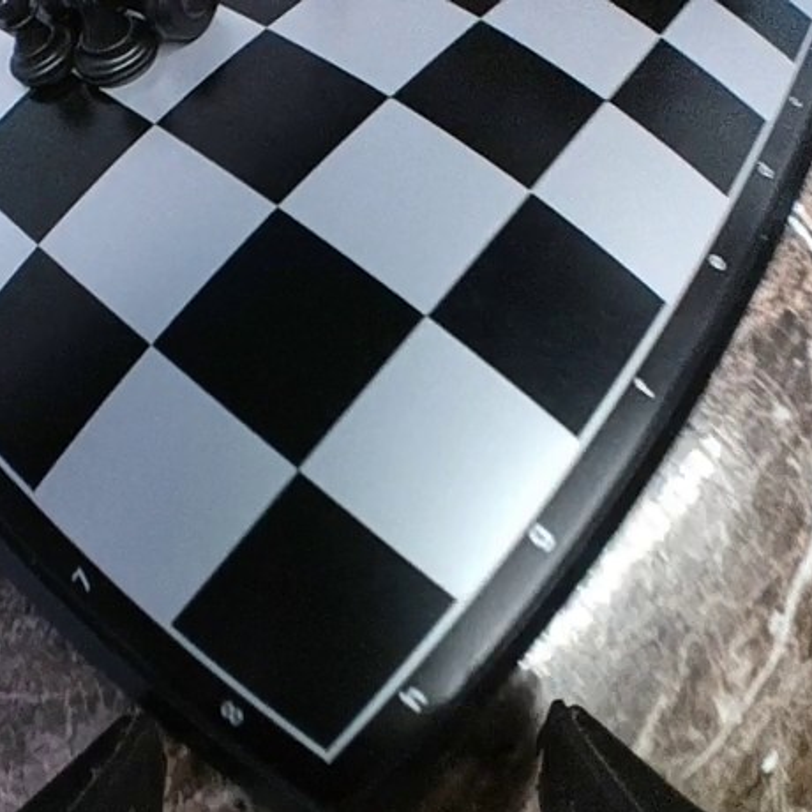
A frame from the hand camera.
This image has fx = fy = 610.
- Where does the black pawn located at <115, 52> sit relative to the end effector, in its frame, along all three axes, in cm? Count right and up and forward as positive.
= (-4.6, 11.4, 5.5)
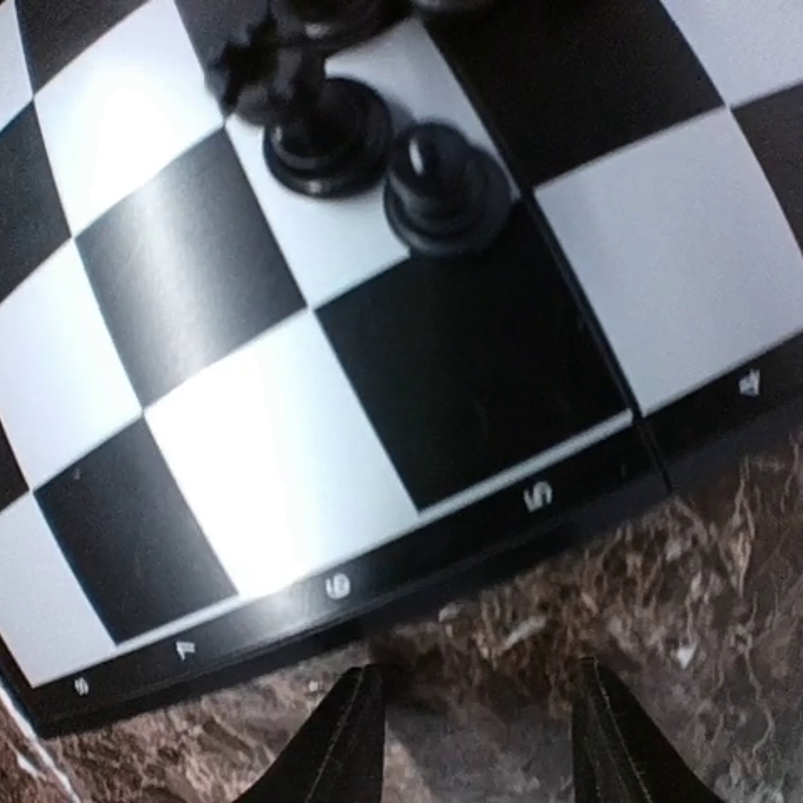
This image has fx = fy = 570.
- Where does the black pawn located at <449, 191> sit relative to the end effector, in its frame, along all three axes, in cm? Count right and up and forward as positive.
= (-0.3, 8.2, 0.3)
